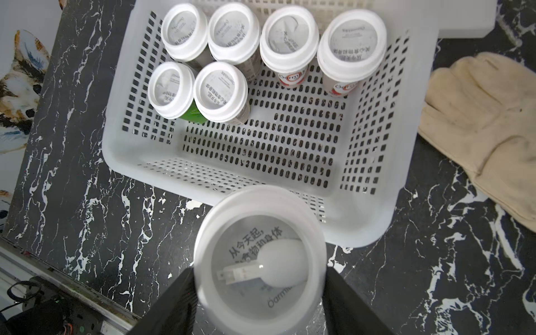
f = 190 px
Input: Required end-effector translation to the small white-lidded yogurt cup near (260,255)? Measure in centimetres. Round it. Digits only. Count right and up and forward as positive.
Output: (+0, +2, +0)
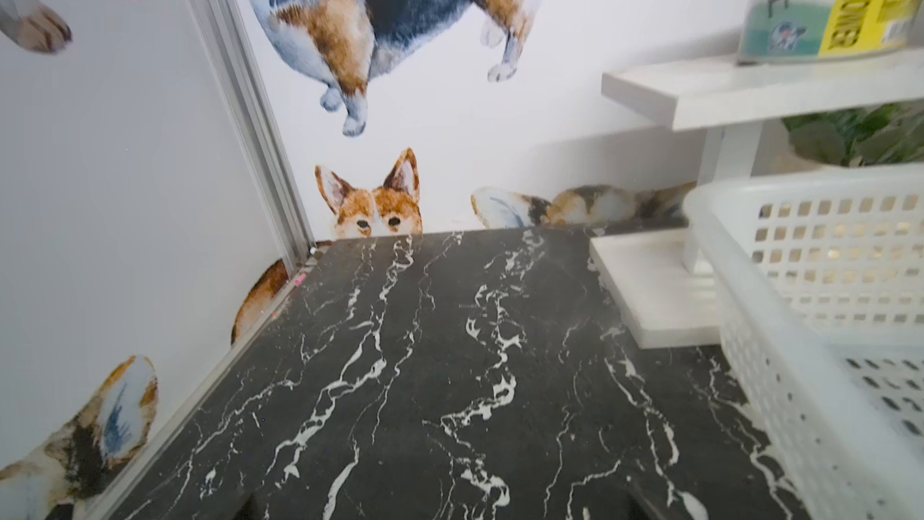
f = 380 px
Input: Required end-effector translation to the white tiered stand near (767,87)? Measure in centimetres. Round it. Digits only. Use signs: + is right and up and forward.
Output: (+17, +9, +16)
